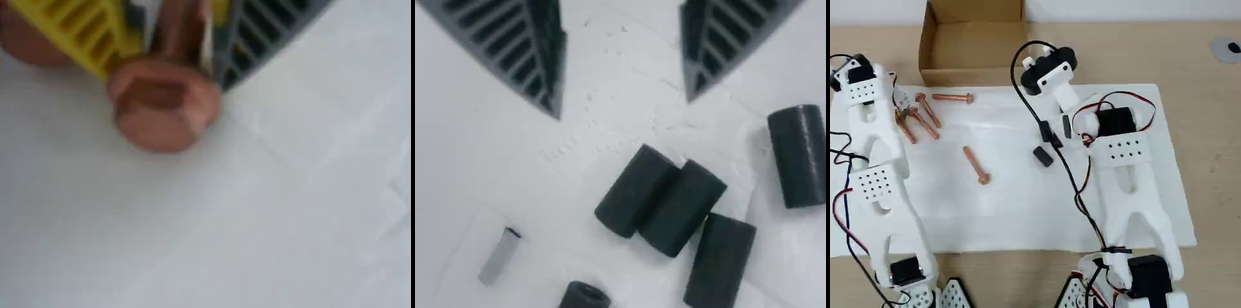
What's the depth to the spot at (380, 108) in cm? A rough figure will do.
13 centimetres
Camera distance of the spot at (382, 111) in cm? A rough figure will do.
13 centimetres
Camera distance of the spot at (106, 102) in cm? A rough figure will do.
13 centimetres
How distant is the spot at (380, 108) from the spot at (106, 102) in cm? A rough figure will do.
12 centimetres
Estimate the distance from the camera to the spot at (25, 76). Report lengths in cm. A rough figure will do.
12 centimetres
